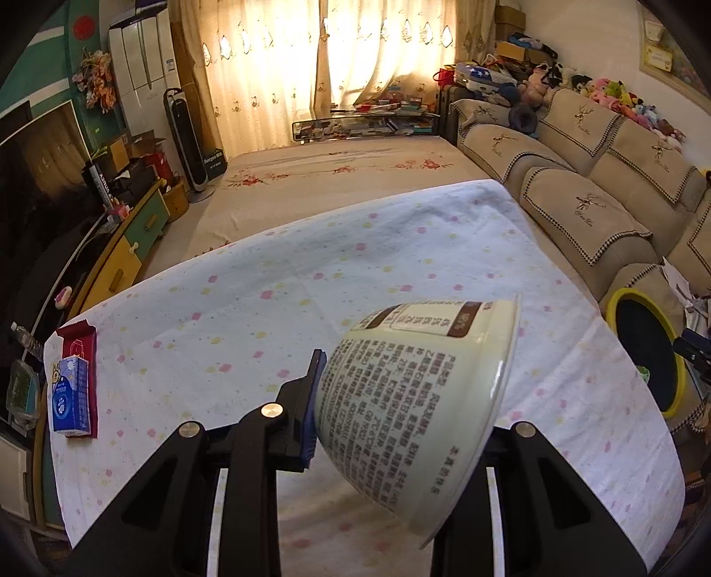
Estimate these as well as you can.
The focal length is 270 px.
What distance separates the spot at pixel (246, 147) from the camera? Roughly is fine. approx. 7 feet
Is the spot at pixel (328, 151) or the spot at pixel (285, 128) the nearer one? the spot at pixel (328, 151)
Which has the larger distance to the camera, the spot at pixel (283, 519) or the spot at pixel (369, 65)? the spot at pixel (369, 65)
Is the spot at pixel (326, 78) less than 10 feet away from where the picture was taken? yes
Less than 10 feet from the camera: is that where the spot at pixel (399, 128) is? yes
